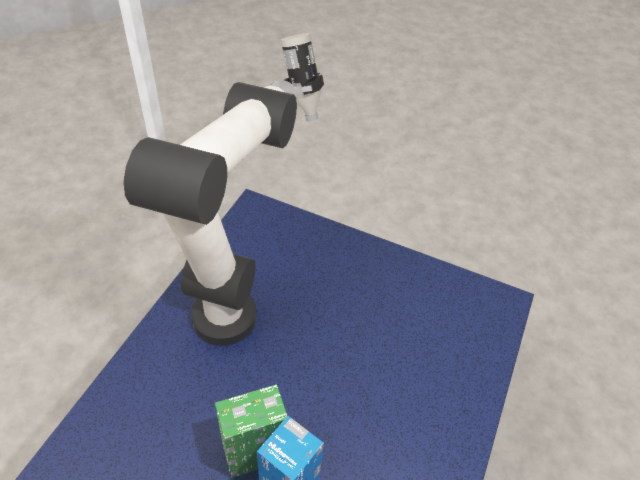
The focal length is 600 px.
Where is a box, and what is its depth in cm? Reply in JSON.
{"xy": [248, 426], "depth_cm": 92.1}
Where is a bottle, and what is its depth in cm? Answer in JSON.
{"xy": [302, 69], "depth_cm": 133.0}
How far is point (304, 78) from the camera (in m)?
1.34
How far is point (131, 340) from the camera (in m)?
1.20
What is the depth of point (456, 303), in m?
1.30
